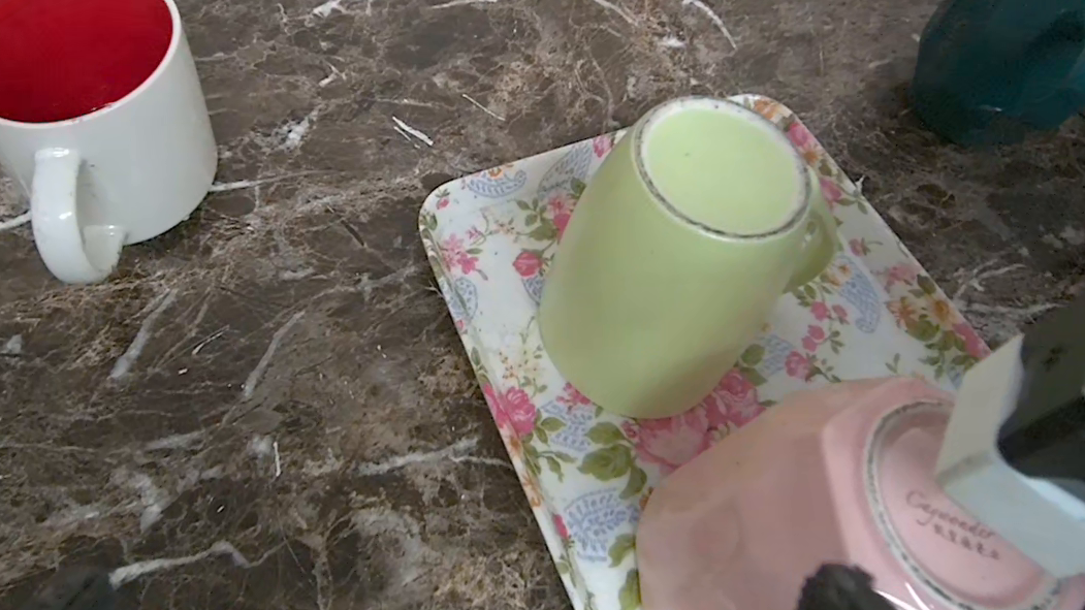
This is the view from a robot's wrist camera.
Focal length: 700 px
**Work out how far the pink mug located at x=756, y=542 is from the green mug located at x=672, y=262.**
Around 7.5 cm.

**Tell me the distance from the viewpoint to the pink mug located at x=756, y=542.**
Around 18.4 cm.

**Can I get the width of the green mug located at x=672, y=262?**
Around 7.3 cm.

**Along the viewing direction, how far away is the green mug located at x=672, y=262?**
Around 21.5 cm.

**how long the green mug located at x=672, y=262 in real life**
Around 11.8 cm.

